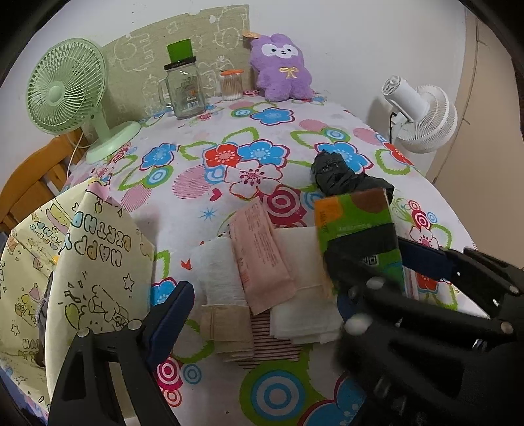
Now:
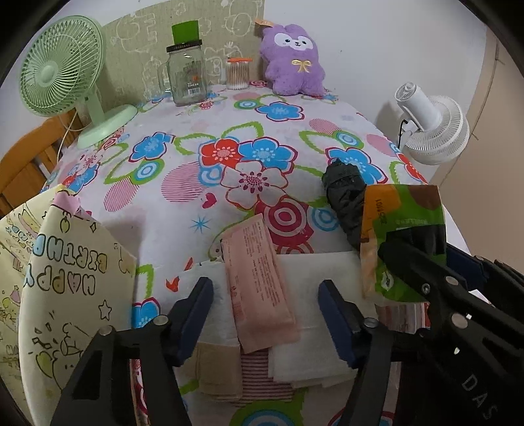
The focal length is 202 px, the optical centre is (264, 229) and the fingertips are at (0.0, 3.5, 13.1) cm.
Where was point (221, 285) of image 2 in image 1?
[229, 256]
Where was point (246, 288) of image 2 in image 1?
[250, 256]
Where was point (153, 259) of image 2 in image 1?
[169, 245]
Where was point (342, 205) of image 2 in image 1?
[330, 186]
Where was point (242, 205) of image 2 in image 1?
[244, 196]
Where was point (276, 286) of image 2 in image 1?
[274, 250]
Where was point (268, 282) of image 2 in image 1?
[267, 248]
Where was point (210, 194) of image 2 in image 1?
[216, 189]
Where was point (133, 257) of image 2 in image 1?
[151, 245]
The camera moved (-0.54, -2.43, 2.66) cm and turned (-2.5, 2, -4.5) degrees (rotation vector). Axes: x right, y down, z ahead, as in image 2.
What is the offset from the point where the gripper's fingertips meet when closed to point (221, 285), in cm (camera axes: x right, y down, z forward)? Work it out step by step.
Match in image 1: (229, 256)
Lens distortion: small
Without the rotation = (229, 256) rotated by (2.5, -2, 4.5) degrees = (220, 244)
Disparity in y = 244 - 285 = -41 px
Pixels from centre = 244 - 229 = 15 px
Depth = (focal length * move down - pixels from centre * move ahead) / disparity = (202 * (-2.43) - 15 * 2.66) / (-41) = (-490.86 - 39.9) / (-41) = -530.76 / (-41) = 12.9 cm
Right of the camera ≈ -2.8 cm
Down from the camera ≈ 3.8 cm
Offset = (right, down, depth) - fingertips = (-2.8, 3.8, 12.9) - (0.0, 3.5, 13.1) = (-2.8, 0.3, -0.2) cm
If I closed now, would that point be between the fingertips? maybe
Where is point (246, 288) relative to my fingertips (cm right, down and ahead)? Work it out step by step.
Match in image 1: (250, 256)
Lens distortion: small
Without the rotation = (250, 256) rotated by (2.5, -2, 4.5) degrees = (241, 246)
Disparity in y = 246 - 288 = -42 px
Pixels from centre = 246 - 229 = 17 px
Depth = (focal length * move down - pixels from centre * move ahead) / disparity = (202 * (-2.43) - 17 * 2.66) / (-42) = (-490.86 - 45.22) / (-42) = -536.08 / (-42) = 12.8 cm
Right of the camera ≈ -1.2 cm
Down from the camera ≈ 3.9 cm
Offset = (right, down, depth) - fingertips = (-1.2, 3.9, 12.8) - (0.0, 3.5, 13.1) = (-1.2, 0.4, -0.3) cm
If I closed now, would that point be between the fingertips? yes
